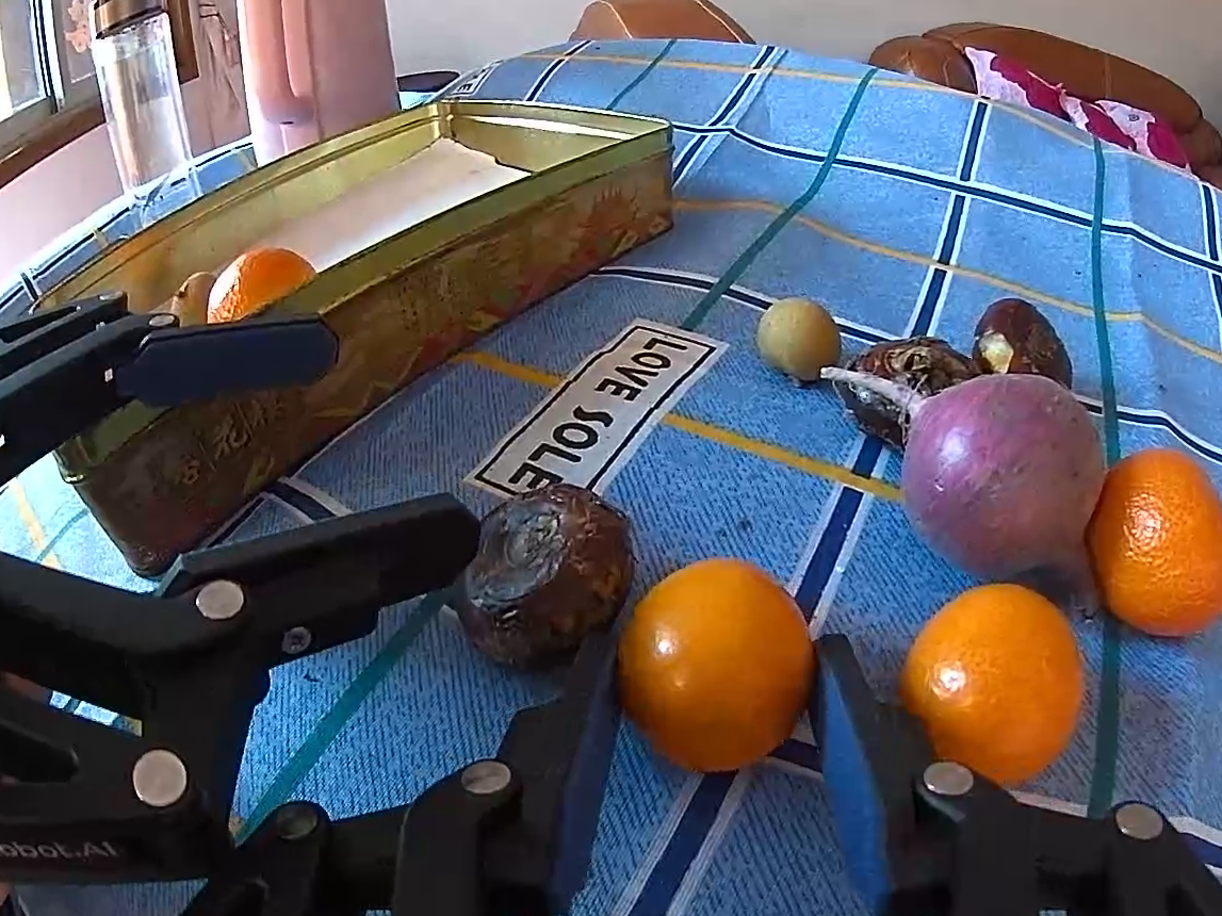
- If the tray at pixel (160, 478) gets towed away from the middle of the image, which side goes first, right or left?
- Left.
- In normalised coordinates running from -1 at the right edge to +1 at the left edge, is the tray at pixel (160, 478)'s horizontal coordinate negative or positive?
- Positive.
